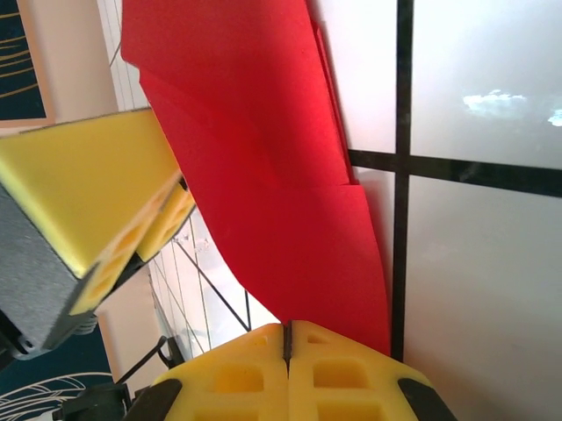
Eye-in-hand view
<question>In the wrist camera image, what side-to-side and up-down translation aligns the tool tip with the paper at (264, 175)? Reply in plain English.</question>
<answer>Move the gripper 7 mm to the left and 36 mm up.</answer>
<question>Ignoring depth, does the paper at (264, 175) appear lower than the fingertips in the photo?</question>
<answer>No.</answer>
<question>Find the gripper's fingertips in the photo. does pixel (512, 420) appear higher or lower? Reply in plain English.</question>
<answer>In the photo, pixel (512, 420) appears lower than the gripper's fingertips.</answer>
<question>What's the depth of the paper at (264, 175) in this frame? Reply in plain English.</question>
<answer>Looks like 103 mm.</answer>
